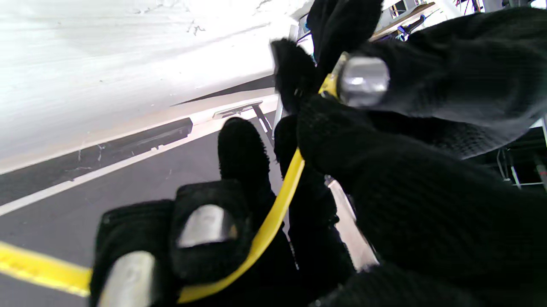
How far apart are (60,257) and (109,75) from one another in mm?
364

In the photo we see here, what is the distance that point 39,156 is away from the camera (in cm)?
39.8

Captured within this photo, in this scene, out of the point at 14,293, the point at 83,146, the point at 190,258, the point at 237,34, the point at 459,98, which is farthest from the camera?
the point at 83,146

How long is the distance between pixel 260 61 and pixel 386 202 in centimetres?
54.6

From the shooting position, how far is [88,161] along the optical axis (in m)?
0.455

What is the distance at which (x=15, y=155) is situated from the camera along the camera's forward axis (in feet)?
1.131

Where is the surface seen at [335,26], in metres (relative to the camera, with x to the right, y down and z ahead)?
(0.035, -0.069, 0.125)

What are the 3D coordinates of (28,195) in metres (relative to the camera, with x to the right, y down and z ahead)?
(-0.408, 0.070, 0.387)

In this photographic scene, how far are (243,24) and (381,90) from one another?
258mm

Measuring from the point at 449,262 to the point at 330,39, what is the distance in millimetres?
118

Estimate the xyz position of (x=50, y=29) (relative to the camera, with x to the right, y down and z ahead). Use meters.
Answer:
(-0.138, -0.079, 0.144)

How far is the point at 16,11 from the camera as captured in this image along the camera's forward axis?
12.1 cm

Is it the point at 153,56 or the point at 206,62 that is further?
the point at 206,62

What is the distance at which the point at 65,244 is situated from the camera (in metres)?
0.409

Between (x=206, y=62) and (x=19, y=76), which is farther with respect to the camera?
(x=206, y=62)

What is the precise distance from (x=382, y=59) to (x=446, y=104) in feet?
0.101

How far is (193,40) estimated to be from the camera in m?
0.263

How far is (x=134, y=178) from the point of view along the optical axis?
20.04 inches

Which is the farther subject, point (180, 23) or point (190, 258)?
point (180, 23)

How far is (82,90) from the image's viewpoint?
24.9 centimetres

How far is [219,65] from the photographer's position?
0.413 metres

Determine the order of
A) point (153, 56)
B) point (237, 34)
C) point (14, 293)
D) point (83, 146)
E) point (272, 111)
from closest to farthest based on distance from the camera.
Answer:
point (153, 56) → point (237, 34) → point (14, 293) → point (83, 146) → point (272, 111)

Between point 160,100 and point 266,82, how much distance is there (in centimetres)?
52.6
